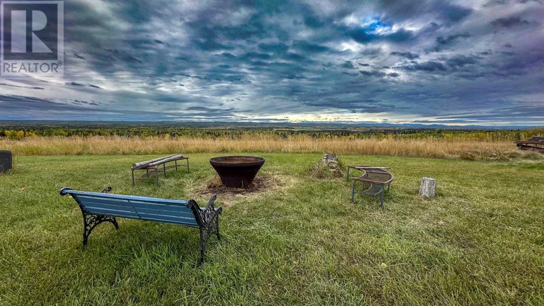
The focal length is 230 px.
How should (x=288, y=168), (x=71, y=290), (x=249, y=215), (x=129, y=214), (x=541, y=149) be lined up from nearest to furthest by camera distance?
(x=71, y=290), (x=129, y=214), (x=249, y=215), (x=288, y=168), (x=541, y=149)

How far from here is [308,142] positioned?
12234mm

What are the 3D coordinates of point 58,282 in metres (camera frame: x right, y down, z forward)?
(-2.02, 1.22, 2.21)

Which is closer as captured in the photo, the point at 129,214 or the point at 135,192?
the point at 129,214

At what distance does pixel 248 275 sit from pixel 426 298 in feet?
5.29

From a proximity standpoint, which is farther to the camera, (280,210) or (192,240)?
(280,210)

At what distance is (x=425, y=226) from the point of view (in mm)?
3354

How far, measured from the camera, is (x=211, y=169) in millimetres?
7309

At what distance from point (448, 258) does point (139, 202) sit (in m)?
3.33

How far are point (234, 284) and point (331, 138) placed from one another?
37.8 ft

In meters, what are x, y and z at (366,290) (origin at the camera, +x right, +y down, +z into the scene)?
(0.87, 1.27, 2.14)

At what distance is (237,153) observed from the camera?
464 inches

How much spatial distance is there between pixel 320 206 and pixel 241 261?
2025 millimetres

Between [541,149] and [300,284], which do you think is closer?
[300,284]

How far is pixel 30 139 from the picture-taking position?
1255cm

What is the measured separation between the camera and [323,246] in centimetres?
284

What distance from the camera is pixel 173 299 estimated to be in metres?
2.04

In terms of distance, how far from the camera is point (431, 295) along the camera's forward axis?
207 centimetres

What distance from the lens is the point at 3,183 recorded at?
5457mm

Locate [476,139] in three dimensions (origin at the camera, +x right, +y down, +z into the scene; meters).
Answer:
(11.79, -0.78, 13.48)

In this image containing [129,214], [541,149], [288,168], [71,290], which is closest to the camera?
[71,290]

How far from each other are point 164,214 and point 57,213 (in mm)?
2619

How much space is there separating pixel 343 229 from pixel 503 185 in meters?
4.95
